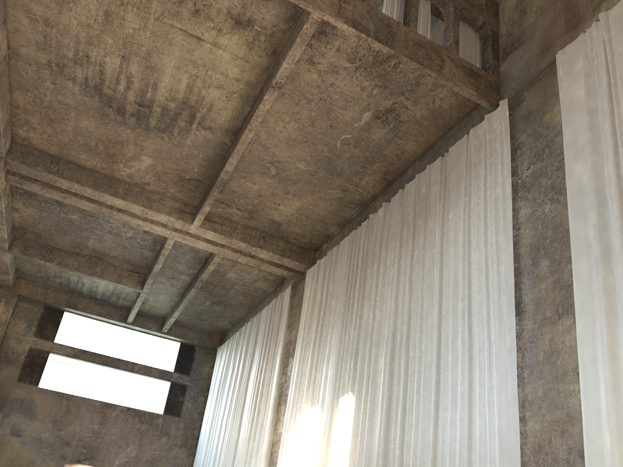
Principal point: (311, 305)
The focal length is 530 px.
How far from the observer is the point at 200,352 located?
23.0 m

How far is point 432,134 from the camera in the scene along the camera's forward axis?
10745 mm

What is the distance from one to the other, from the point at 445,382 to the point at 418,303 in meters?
1.82

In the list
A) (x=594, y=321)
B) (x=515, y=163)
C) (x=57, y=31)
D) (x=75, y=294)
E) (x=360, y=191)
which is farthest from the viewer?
(x=75, y=294)

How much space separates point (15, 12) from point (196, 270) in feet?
30.7

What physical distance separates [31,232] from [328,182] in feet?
33.4

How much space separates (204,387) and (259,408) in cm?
762

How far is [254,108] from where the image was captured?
33.8ft

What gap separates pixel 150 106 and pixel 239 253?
16.7 ft

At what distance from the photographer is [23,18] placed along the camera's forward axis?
9505mm

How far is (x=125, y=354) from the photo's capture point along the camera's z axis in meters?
48.9

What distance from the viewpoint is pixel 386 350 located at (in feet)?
32.7

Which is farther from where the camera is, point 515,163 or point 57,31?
point 57,31

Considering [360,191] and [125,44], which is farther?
[360,191]

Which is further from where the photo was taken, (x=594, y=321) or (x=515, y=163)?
(x=515, y=163)

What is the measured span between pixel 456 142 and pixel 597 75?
303 cm

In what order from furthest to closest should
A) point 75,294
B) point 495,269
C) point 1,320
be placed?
1. point 75,294
2. point 1,320
3. point 495,269

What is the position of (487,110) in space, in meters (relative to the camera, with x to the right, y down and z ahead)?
(3.15, -3.50, 9.60)

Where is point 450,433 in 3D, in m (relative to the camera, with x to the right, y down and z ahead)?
(1.99, 1.83, 7.64)

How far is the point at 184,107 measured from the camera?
11.0 m

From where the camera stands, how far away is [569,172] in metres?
7.06

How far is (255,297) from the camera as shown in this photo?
62.6ft

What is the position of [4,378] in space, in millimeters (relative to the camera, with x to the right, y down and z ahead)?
(-11133, 2641, 19392)
